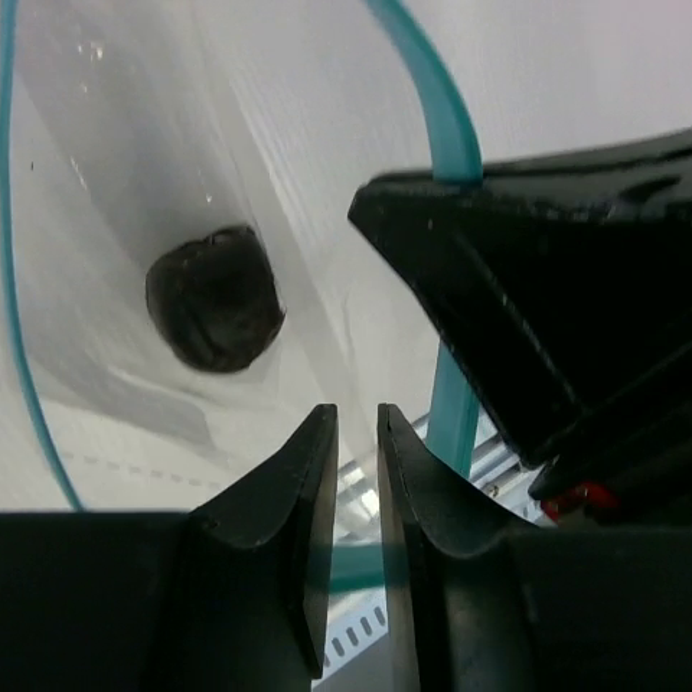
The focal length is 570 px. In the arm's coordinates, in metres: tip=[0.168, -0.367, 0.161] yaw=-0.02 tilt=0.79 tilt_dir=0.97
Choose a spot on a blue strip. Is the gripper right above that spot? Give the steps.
Blue strip: pixel (9, 46)
Spot straight below the gripper: (222, 332)
Error right in the image ~ -0.072 m
Error up in the image ~ 0.118 m
Image right, in the arm's axes = (cos(yaw), sin(yaw)) = (cos(-0.02), sin(-0.02)) = (1.000, -0.020)
Image up, in the arm's axes = (-sin(yaw), cos(yaw)) = (0.020, 1.000)
Move = error right * image right + error up * image up = -0.072 * (1.000, -0.020) + 0.118 * (0.020, 1.000) = (-0.070, 0.119) m
Goal = tip + move = (0.168, -0.367) + (-0.070, 0.119) = (0.098, -0.248) m
Length of the move = sqrt((-0.070)**2 + 0.119**2) = 0.138 m
Lined up (within 0.02 m)? 0.138 >= 0.02, so no
